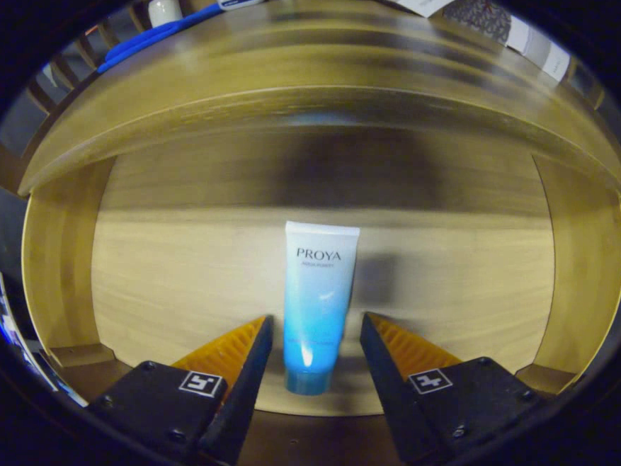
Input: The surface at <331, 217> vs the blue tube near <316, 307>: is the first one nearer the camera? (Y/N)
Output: N
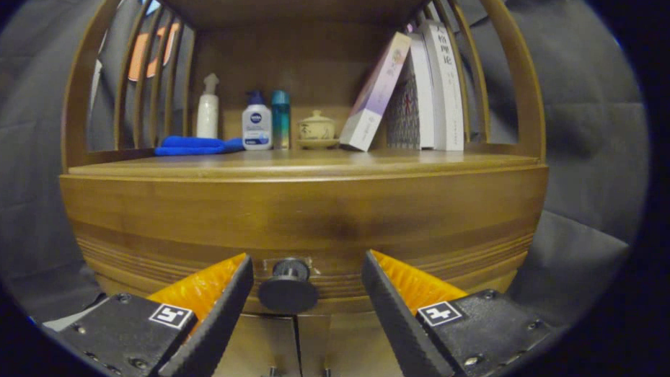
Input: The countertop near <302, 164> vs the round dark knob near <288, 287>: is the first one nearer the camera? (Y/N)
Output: N
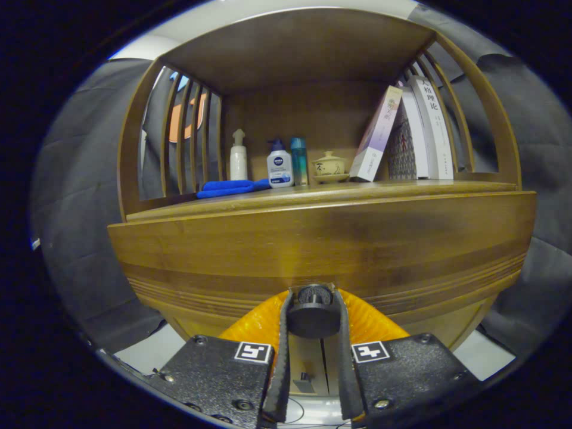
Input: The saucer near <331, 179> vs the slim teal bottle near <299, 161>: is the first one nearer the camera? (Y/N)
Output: Y
